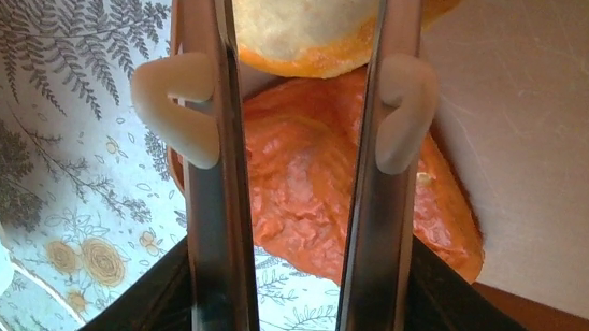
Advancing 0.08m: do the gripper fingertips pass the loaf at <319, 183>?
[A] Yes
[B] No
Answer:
A
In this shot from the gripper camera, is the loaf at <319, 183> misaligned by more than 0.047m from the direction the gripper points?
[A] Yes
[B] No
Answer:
B
